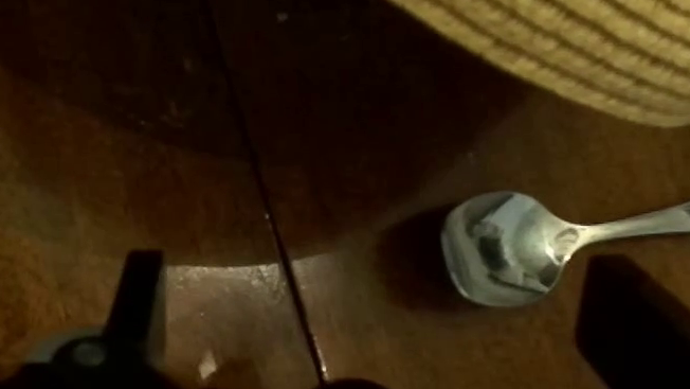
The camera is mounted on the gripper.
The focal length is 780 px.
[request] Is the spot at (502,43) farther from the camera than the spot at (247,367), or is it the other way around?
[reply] I'd go with the spot at (247,367).
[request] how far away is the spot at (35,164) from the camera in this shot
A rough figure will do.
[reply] I'd say 0.22 m.
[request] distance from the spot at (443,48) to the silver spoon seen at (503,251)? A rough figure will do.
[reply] I get 0.08 m.
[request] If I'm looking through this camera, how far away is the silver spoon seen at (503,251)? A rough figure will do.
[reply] Depth: 0.26 m.
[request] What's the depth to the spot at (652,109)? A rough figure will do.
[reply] Approximately 0.17 m.
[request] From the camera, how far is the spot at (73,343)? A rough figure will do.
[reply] I'd estimate 0.11 m.
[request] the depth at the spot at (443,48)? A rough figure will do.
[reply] It's about 0.29 m away.
